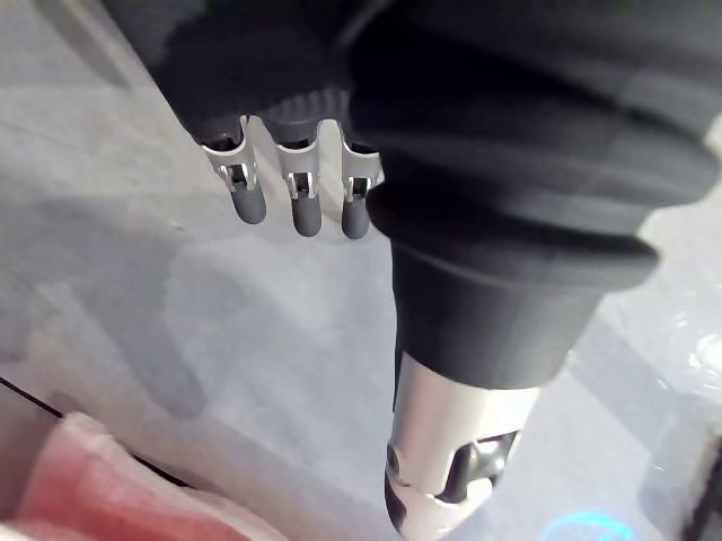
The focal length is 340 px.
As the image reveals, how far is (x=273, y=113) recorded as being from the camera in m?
0.07

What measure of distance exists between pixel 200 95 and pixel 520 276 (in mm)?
73

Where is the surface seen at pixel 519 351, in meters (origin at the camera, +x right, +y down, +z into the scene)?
(0.025, 0.011, 0.055)

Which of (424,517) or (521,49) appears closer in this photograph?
(521,49)

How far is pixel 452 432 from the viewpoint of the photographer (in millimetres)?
65

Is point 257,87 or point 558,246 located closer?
point 558,246

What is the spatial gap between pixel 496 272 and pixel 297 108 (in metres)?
0.05

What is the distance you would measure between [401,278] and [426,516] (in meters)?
0.05

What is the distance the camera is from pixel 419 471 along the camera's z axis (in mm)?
67

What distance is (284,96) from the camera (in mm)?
67

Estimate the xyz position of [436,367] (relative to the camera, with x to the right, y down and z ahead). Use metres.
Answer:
(0.012, 0.016, 0.062)

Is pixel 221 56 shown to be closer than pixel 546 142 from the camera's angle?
No

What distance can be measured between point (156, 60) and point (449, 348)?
78 millimetres

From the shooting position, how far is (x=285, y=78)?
0.06m

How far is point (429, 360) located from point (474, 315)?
1.4 centimetres

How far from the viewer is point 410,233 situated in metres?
0.05

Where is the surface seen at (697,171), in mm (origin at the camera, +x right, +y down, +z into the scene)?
(43, -15, 44)

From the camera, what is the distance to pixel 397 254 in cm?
6.2

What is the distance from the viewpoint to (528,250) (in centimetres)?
4.6

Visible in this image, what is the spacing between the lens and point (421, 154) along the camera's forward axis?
0.05 m
